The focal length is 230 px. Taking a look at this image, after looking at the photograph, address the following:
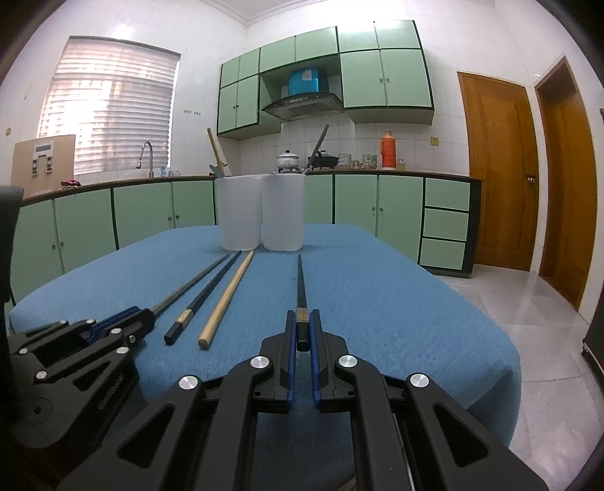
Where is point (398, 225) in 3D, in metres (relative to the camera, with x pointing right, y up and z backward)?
(0.746, 0.244, -1.671)

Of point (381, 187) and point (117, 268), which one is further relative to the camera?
point (381, 187)

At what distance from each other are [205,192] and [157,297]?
5.981ft

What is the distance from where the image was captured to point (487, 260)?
5.984ft

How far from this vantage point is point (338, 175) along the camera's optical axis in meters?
1.786

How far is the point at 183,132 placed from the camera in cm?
195.3

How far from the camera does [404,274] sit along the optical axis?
0.842 feet

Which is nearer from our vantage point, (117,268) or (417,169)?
(117,268)

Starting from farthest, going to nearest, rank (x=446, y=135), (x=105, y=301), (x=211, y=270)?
(x=446, y=135), (x=211, y=270), (x=105, y=301)

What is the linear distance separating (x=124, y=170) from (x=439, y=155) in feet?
9.509

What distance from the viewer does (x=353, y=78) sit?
155.3 cm

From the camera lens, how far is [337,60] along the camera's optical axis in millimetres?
1634

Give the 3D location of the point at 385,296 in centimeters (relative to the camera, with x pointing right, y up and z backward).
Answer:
(7.7, -3.6, -20.3)

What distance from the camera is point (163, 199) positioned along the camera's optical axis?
1415 mm

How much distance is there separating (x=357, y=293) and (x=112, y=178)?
213.9 cm

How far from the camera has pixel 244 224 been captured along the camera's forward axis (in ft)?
1.198

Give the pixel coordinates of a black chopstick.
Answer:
(301,287)

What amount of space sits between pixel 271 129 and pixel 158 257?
252.5 centimetres
